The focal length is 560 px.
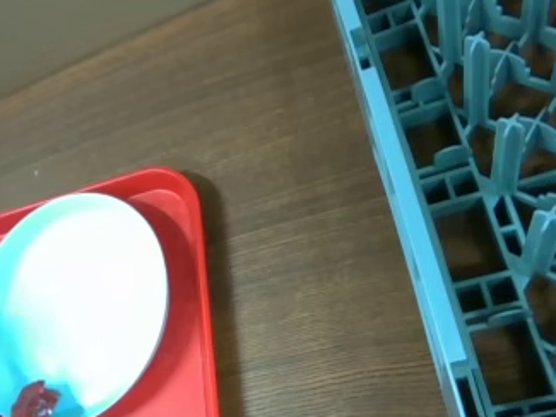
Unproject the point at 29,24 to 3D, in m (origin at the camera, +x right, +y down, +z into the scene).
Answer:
(-0.223, -0.165, 0.489)

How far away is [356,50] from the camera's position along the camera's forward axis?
1.030 feet

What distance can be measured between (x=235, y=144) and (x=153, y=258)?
0.365ft

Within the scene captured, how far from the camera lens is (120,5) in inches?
19.52

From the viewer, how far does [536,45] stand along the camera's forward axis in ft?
1.27

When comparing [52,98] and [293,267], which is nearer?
[293,267]

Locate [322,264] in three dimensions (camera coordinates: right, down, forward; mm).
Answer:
(30, 38, 382)

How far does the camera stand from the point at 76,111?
51.7 cm

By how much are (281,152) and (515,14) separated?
186mm

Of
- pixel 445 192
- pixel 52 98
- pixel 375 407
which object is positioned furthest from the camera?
pixel 52 98

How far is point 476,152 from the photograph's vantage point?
36.7cm

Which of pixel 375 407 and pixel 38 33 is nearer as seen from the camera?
pixel 375 407

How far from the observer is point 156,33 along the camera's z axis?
1.706 feet

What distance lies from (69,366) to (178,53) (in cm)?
28.4

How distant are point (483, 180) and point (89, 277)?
0.975 ft

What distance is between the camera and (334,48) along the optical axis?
44.7cm

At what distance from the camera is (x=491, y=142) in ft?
1.20

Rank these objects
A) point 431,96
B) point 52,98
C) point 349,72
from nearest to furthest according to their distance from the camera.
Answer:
point 431,96 < point 349,72 < point 52,98

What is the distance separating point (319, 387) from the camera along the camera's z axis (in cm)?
35.1

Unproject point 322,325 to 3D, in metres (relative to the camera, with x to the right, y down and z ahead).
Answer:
(0.029, 0.078, 0.366)

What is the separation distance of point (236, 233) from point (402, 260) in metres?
0.12

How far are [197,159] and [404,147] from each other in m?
0.21

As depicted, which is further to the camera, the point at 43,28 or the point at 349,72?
the point at 43,28
